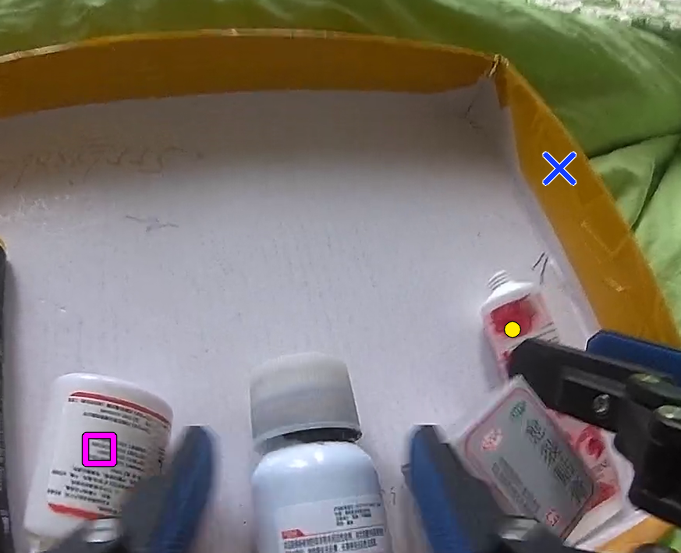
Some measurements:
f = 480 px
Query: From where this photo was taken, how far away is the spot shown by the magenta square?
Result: ~96mm
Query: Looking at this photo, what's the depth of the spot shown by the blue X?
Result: ~205mm
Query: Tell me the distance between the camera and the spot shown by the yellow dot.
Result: ~161mm
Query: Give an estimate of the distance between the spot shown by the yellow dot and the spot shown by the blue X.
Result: ~92mm
